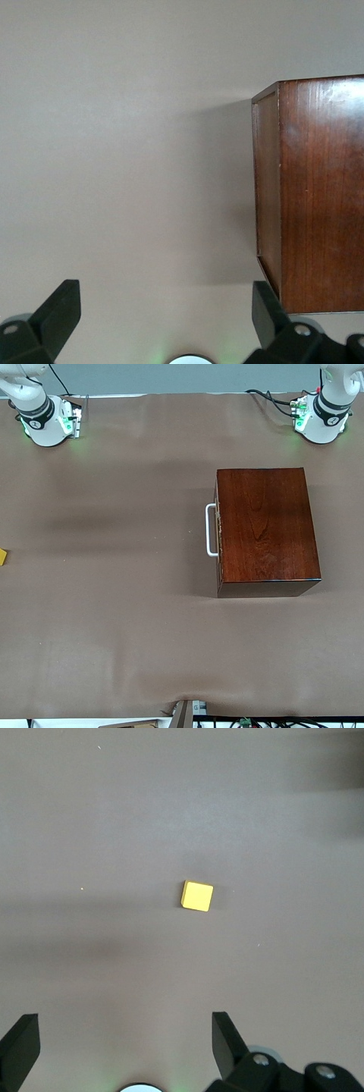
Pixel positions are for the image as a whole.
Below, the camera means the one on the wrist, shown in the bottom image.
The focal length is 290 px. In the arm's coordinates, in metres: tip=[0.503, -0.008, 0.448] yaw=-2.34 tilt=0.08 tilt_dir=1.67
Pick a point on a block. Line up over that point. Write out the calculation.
Block: at (196, 896)
Going straight down, the gripper lands at: (148, 901)
Offset right in the picture ≈ 0.092 m
Offset up in the picture ≈ 0.017 m
Picture right, in the arm's axes = (cos(yaw), sin(yaw)) = (cos(-2.34), sin(-2.34)) = (-0.696, -0.718)
Picture up, in the arm's axes = (-sin(yaw), cos(yaw)) = (0.718, -0.696)
Move = offset right * picture right + offset up * picture up = 0.092 * (-0.696, -0.718) + 0.017 * (0.718, -0.696) = (-0.052, -0.078) m
Target = tip + move = (0.503, -0.008) + (-0.052, -0.078) = (0.451, -0.086) m
Length of the move = sqrt((-0.052)^2 + (-0.078)^2) = 0.094 m
Lined up to begin with (within 0.02 m)? 0.094 >= 0.02, so no
